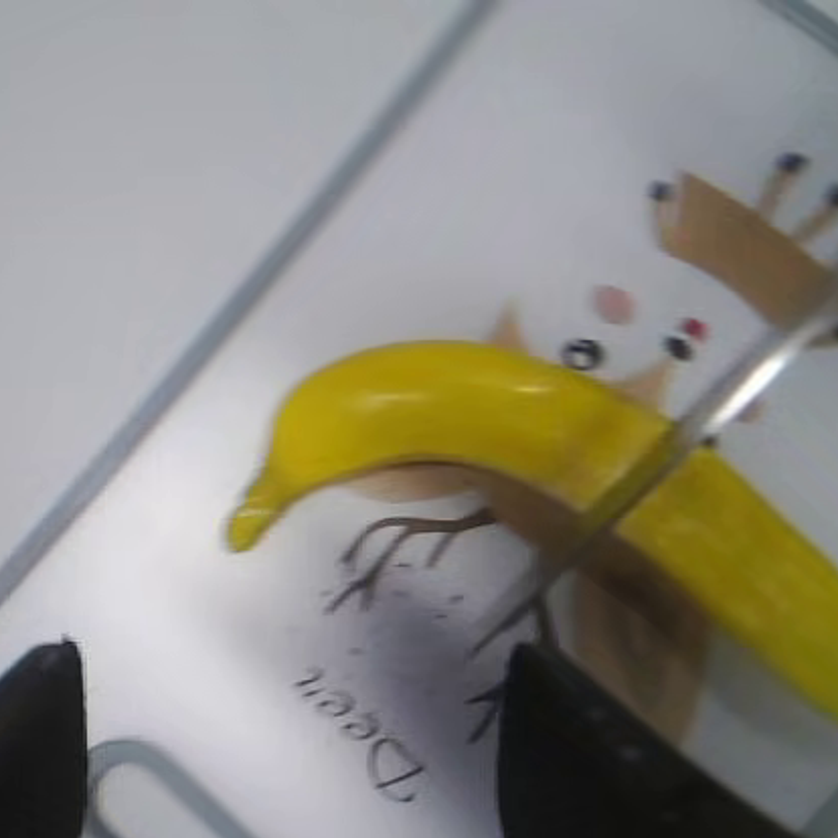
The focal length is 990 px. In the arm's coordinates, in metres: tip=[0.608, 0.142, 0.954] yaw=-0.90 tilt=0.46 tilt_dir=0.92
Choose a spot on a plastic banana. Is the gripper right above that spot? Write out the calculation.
Plastic banana: at (496, 409)
Where the gripper would land: (356, 616)
Error right in the picture: about 0.040 m
Error up in the picture: about 0.058 m
Picture right, in the arm's axes = (cos(yaw), sin(yaw)) = (cos(-0.90), sin(-0.90)) = (0.622, -0.783)
Picture up, in the arm's axes = (-sin(yaw), cos(yaw)) = (0.783, 0.622)
Move = error right * picture right + error up * picture up = 0.040 * (0.622, -0.783) + 0.058 * (0.783, 0.622) = (0.070, 0.005) m
Target = tip + move = (0.608, 0.142) + (0.070, 0.005) = (0.678, 0.147) m
Length of the move = sqrt(0.070^2 + 0.005^2) = 0.070 m
Lined up (within 0.02 m)? 0.070 >= 0.02, so no
